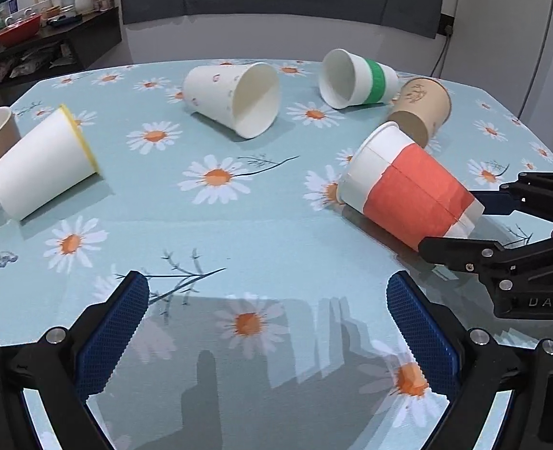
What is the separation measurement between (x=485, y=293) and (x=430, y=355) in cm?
15.3

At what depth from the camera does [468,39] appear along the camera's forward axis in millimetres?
744

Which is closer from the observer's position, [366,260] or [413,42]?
[366,260]

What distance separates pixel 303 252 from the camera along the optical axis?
0.199 meters

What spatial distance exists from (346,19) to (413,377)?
40.93 inches

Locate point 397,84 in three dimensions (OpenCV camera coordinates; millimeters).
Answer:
(164, -182, 339)

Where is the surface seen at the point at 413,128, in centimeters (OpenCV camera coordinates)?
(13.8, -9.3, 26.4)

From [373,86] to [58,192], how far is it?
1.154 feet

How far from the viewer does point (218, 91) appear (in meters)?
0.248

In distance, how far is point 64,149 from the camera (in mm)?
179

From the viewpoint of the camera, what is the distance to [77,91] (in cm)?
35.7

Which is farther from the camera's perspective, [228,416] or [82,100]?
[82,100]

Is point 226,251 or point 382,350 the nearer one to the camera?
point 382,350

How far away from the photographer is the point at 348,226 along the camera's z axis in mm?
218

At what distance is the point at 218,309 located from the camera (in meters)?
0.167

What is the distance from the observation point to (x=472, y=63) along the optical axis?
30.08 inches

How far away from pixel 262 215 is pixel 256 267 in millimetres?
45

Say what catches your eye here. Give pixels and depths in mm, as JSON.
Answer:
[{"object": "daisy-print tablecloth", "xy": [219, 243], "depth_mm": 199}, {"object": "plain white cup", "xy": [236, 99], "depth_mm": 260}, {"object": "brown cup", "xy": [421, 108], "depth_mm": 257}, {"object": "green-banded cup", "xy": [359, 79], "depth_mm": 298}, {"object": "yellow-rimmed white cup", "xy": [44, 171], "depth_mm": 174}, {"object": "shelf", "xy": [36, 41], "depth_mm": 495}]
